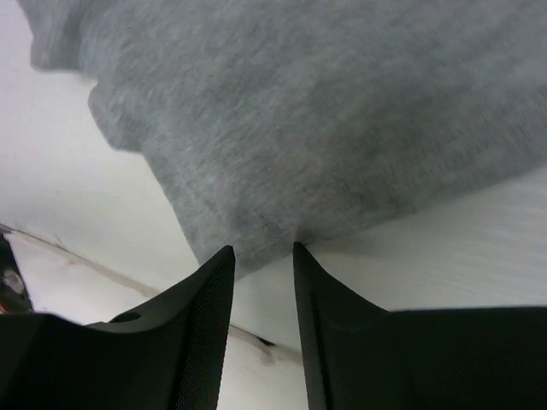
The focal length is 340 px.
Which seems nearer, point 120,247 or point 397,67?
point 397,67

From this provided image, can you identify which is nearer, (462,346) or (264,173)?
(462,346)

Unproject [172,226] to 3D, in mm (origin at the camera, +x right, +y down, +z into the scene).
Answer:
(-59, 11, 194)

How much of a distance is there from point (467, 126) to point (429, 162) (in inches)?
0.63

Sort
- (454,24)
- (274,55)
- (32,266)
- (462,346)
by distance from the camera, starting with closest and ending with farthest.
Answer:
(462,346) → (454,24) → (274,55) → (32,266)

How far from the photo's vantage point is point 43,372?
37mm

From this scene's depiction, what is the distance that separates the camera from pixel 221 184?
16.5cm

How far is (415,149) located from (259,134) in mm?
64

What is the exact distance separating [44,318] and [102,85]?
18.1 cm

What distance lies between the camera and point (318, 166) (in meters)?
0.136

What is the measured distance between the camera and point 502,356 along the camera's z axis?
0.100 ft

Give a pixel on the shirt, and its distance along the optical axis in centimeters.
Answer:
(299, 112), 13.3 centimeters

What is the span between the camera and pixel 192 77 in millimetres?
152

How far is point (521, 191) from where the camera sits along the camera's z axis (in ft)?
0.344

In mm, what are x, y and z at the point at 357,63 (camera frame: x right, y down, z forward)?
(29, -50, 116)

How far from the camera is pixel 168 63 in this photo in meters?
0.156

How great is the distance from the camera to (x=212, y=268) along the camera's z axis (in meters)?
0.115

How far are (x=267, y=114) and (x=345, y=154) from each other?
37mm
